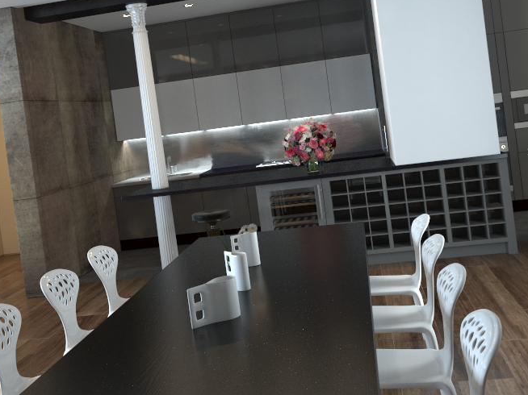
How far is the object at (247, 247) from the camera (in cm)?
403.6
